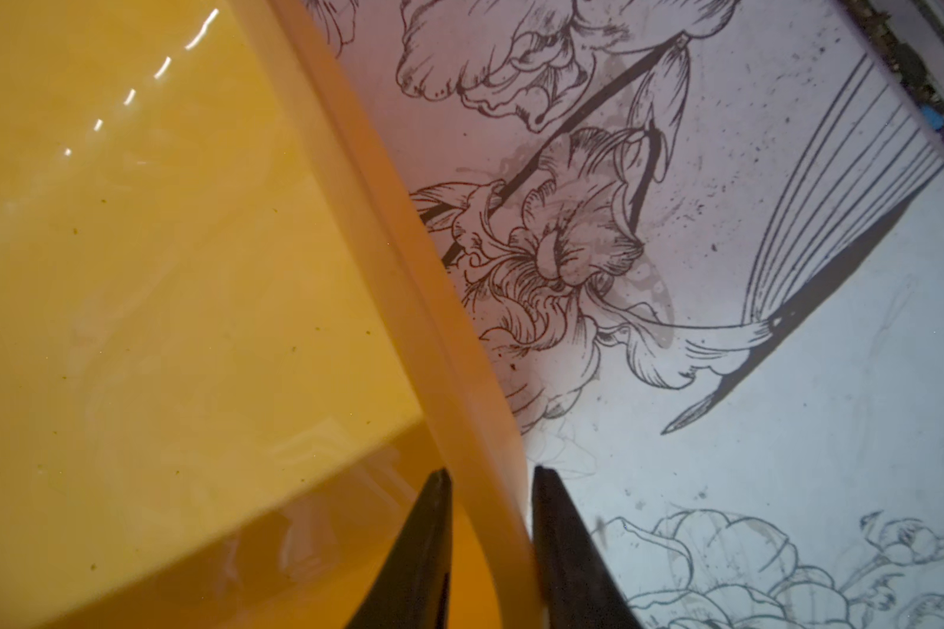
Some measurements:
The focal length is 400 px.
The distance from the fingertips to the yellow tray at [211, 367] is 13.7 cm.
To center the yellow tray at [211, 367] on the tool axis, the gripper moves 11.8 cm left and 2.0 cm down.
